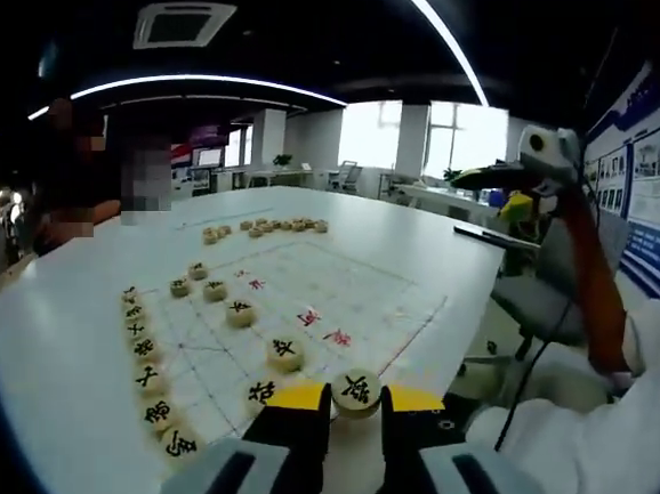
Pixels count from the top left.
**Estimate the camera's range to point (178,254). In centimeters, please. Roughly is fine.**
Depth: 33 centimeters.

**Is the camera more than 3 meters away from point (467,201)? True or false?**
false

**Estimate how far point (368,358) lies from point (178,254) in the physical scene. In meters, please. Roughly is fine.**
Somewhere around 0.33 meters.

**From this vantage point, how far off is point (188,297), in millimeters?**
The depth is 222 millimeters.

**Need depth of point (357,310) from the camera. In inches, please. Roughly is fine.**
The camera is 9 inches from point (357,310).

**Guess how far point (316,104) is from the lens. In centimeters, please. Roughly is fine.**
Roughly 551 centimeters.

